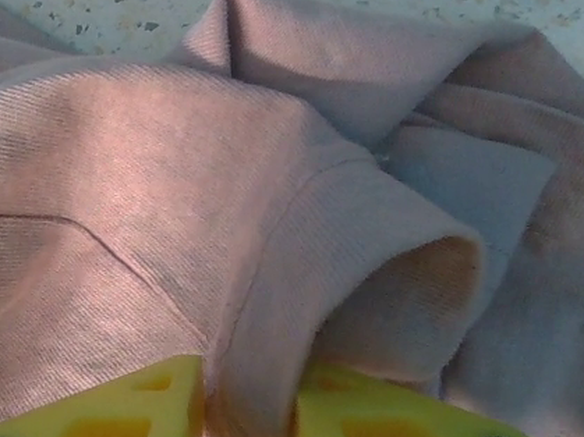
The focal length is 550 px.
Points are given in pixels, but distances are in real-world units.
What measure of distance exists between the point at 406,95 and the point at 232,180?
3.4 cm

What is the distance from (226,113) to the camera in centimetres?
9.1

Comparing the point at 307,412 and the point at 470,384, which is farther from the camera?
the point at 470,384

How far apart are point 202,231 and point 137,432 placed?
0.037 meters

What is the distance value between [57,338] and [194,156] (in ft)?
0.146

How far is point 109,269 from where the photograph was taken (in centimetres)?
10.2

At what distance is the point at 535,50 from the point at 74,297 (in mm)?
103

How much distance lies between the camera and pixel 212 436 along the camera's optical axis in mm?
90

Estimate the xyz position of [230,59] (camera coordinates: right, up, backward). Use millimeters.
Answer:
(-11, 28, -94)

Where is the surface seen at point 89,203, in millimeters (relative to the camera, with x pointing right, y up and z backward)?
(-38, 3, -99)

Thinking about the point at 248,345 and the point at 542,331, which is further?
the point at 542,331

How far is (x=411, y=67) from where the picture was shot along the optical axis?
9.5 cm

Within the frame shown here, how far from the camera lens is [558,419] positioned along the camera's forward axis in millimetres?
103

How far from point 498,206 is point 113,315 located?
73 mm

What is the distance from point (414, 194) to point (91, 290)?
2.45 inches

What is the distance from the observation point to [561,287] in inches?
4.24

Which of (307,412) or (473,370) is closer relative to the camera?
(307,412)

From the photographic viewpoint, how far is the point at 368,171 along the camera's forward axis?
84 millimetres

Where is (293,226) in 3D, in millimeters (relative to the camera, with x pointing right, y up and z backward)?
(0, -1, -83)

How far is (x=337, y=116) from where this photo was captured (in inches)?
3.84

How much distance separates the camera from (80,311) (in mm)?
102
